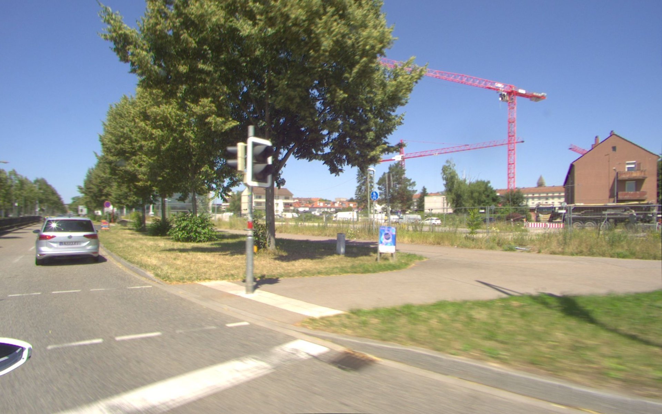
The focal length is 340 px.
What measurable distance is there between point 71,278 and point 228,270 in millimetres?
4032

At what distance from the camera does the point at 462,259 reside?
1250cm

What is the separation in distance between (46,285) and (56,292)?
102cm

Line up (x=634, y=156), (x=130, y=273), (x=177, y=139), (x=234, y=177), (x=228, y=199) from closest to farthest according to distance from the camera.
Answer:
(x=234, y=177) < (x=130, y=273) < (x=177, y=139) < (x=228, y=199) < (x=634, y=156)

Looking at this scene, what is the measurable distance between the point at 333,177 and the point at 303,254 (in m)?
3.57

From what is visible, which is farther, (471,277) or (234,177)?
(471,277)

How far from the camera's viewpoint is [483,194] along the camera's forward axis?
2634 inches

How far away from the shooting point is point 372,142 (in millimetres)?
13485

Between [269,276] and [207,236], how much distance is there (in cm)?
1390

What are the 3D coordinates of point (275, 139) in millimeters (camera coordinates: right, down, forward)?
(-2201, -2788, 13385)

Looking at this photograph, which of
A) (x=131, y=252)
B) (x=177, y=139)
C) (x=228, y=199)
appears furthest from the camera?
(x=228, y=199)

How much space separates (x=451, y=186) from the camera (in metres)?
71.9

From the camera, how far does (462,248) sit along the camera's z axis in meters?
16.1

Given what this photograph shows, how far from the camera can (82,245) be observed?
11.3 meters

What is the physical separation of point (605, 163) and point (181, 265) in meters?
60.2

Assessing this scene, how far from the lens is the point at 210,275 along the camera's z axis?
9.29 m

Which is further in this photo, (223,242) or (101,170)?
(101,170)

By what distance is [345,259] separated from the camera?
1284cm

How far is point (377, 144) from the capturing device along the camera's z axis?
1303cm

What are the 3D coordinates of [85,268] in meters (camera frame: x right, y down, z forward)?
(-7.83, 1.70, 10.77)

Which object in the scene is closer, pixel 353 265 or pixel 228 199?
pixel 353 265

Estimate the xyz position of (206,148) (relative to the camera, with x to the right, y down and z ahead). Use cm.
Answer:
(-552, -273, 1495)

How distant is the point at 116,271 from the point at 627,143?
6300 cm
